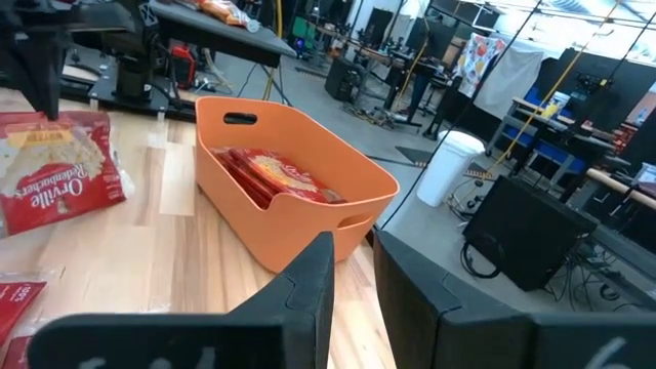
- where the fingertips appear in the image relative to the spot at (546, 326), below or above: above
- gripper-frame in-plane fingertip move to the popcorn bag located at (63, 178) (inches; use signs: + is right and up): -11, -2
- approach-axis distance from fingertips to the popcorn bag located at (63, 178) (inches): 9
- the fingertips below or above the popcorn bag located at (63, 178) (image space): below
